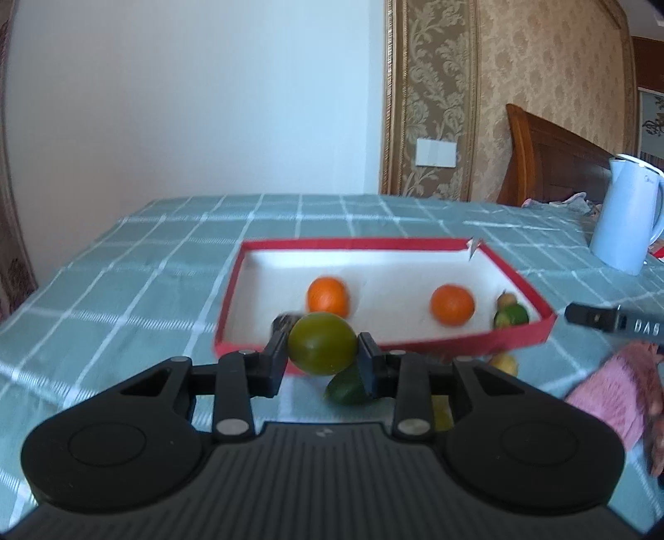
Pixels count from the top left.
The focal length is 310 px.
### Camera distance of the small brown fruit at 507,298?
Roughly 285 millimetres from the viewpoint.

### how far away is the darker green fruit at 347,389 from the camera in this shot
The depth is 192 millimetres.

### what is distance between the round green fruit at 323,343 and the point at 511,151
I get 1396 millimetres.

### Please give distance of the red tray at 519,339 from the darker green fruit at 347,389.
About 168 millimetres apart.

